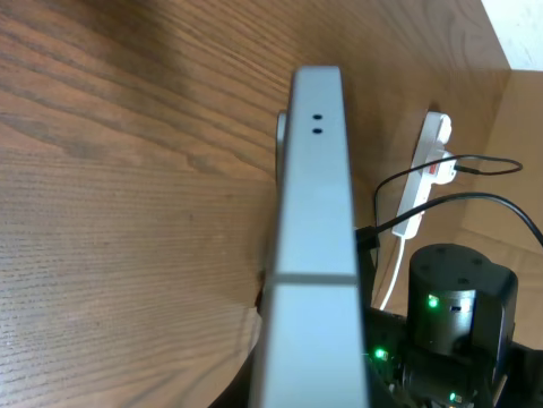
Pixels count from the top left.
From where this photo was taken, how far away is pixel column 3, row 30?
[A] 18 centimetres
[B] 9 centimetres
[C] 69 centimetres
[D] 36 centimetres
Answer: A
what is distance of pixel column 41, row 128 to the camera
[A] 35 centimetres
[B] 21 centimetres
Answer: B
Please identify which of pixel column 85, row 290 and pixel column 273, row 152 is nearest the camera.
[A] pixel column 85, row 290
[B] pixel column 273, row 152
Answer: A
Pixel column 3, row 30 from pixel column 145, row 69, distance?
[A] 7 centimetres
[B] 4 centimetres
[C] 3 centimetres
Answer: A
